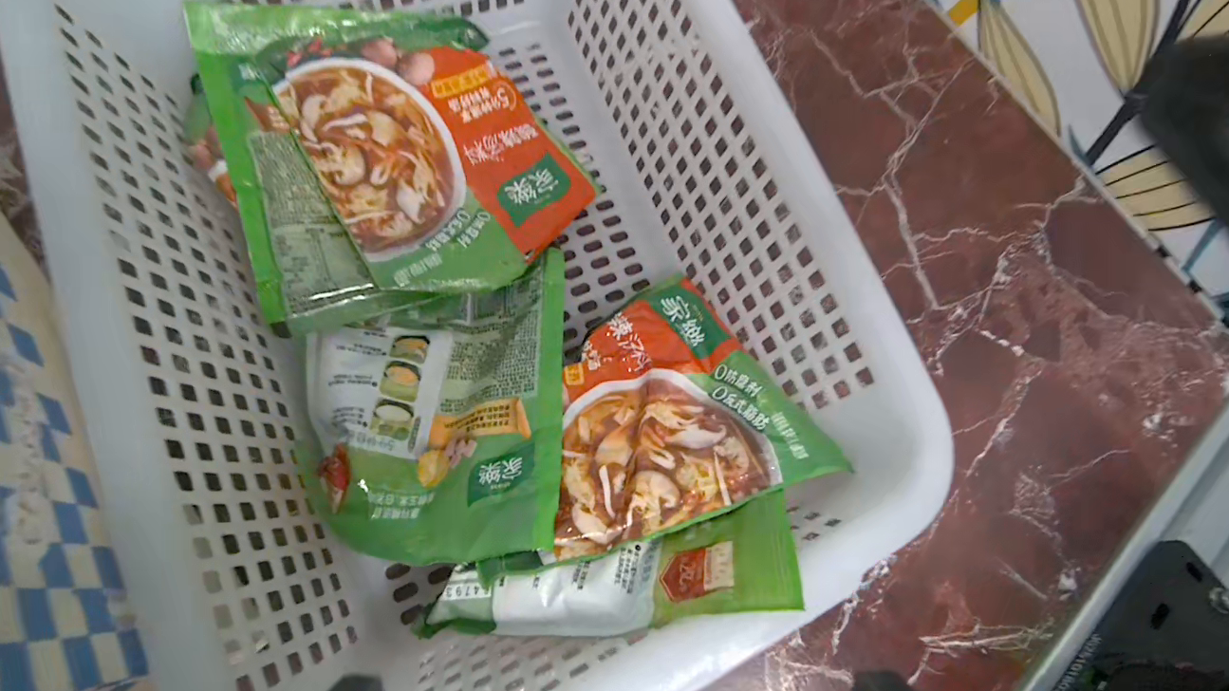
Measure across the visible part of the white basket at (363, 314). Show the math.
True size: about 26.9 cm
Endpoints: (81, 398), (828, 178)
Size in the image = sqrt((828 - 81)^2 + (398 - 178)^2) = 779 px
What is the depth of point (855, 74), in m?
0.423
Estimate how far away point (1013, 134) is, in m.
0.432
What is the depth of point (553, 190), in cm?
33.8
